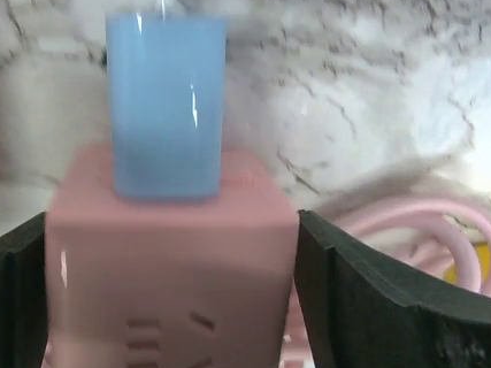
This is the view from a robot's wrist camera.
Pulling the pink cube socket seen at (170, 332) toward the side edge of the photo it's farthest from: right or left?
right
If fog creeps into the image from the bottom edge, which of the pink cube socket seen at (170, 332) or the blue plug seen at (167, 102) is swallowed first?
the pink cube socket
